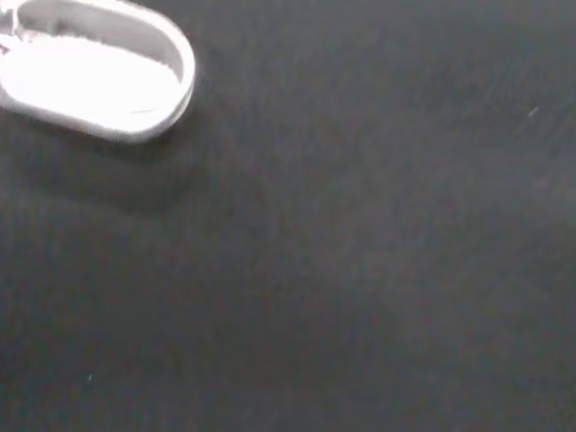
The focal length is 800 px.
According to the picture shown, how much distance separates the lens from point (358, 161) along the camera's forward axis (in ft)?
0.718

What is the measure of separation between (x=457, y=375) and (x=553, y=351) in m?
0.025

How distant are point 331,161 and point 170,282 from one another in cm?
5.5

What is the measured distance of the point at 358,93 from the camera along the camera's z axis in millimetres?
230

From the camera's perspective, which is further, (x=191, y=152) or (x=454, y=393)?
(x=191, y=152)

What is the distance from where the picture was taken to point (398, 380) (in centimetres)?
19.1

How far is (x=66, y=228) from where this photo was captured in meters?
0.208

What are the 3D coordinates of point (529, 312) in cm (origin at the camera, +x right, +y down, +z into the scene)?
(6.1, 2.4, 19.9)

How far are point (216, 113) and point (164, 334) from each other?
6.6 centimetres

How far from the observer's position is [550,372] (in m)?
0.192

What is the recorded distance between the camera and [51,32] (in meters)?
0.232

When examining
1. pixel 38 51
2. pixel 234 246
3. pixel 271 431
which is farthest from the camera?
pixel 38 51

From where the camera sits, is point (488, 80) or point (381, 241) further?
point (488, 80)

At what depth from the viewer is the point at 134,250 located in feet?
0.675

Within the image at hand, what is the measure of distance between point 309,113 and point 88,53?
65mm

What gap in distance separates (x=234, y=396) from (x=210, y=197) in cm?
5.4

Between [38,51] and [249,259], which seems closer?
[249,259]

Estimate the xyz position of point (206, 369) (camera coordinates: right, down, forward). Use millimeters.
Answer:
(-19, 37, 192)

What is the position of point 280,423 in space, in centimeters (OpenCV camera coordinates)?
(-0.2, 4.8, 18.6)

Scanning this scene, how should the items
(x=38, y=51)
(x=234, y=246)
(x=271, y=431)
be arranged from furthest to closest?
(x=38, y=51) > (x=234, y=246) > (x=271, y=431)

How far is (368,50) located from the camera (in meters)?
0.237

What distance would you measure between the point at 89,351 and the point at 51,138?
0.062 metres

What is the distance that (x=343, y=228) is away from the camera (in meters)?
0.209
